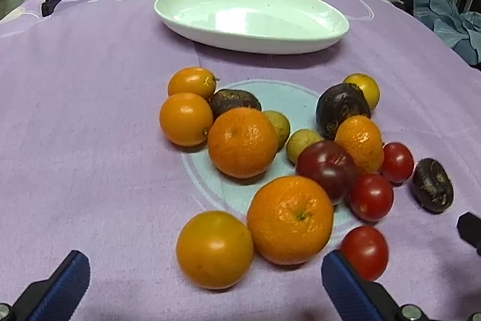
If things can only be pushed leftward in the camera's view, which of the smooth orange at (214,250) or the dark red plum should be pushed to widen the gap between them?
The smooth orange.
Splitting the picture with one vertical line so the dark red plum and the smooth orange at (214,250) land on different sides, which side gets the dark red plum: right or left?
Right.
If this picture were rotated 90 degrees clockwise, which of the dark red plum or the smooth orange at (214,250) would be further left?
The smooth orange.
